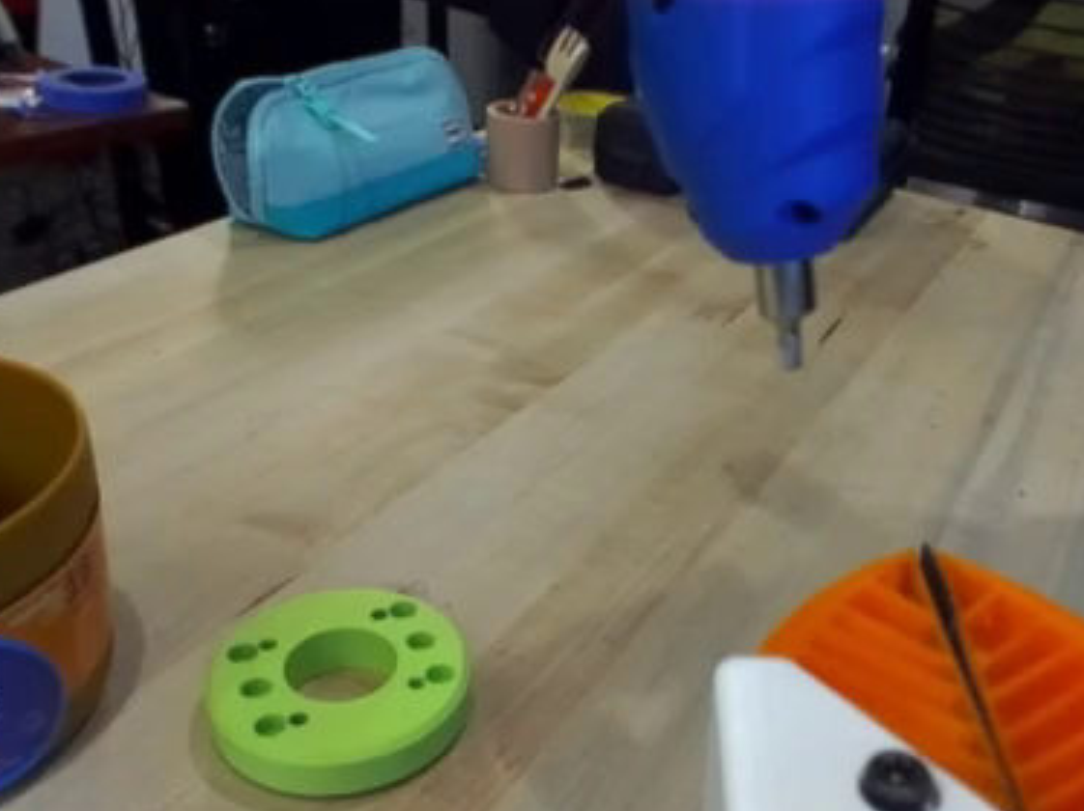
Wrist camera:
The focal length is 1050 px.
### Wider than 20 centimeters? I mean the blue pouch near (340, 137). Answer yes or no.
no

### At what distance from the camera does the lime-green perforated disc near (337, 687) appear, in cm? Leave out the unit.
37.2

